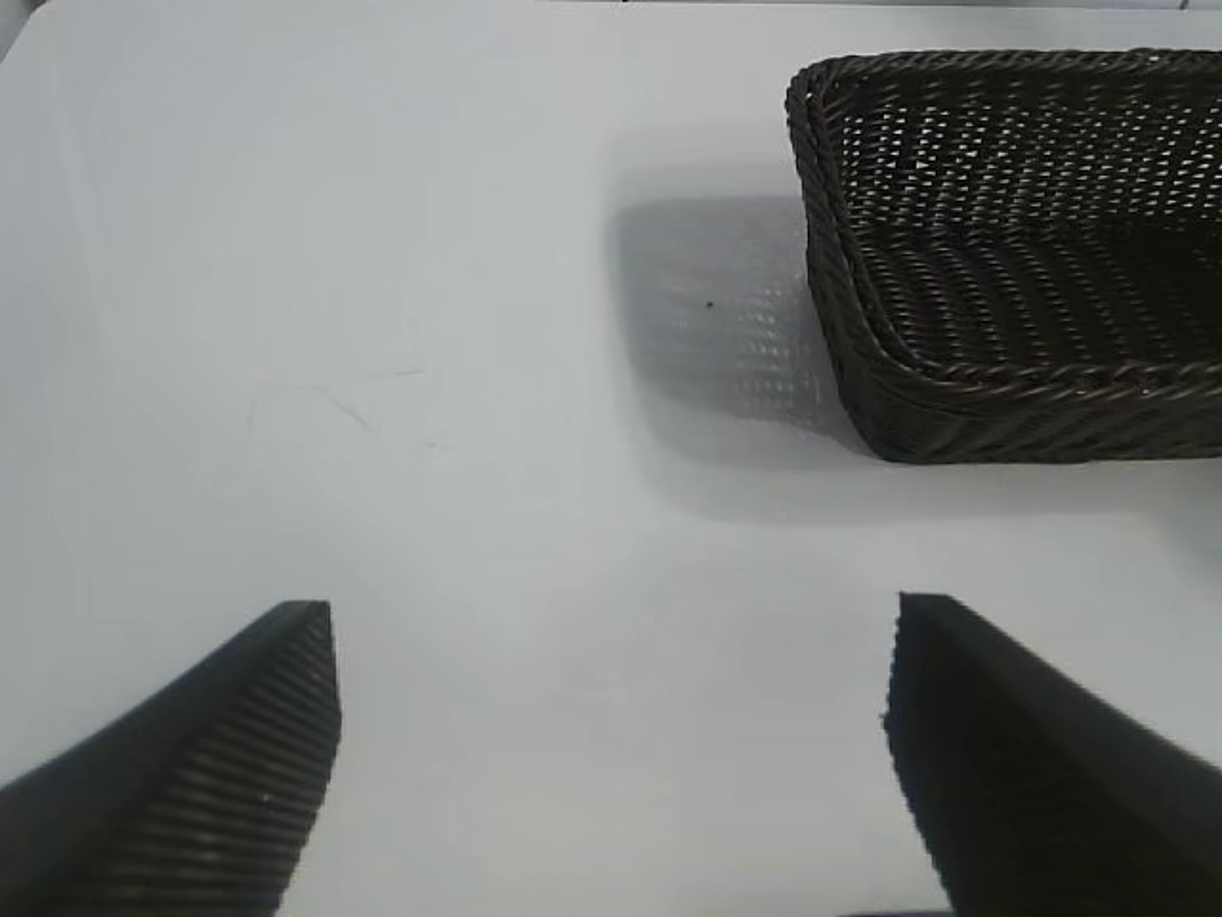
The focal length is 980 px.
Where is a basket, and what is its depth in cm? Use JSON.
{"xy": [1016, 205], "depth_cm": 50.3}
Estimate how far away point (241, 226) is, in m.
0.509
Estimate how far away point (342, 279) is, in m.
0.490
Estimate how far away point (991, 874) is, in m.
0.098
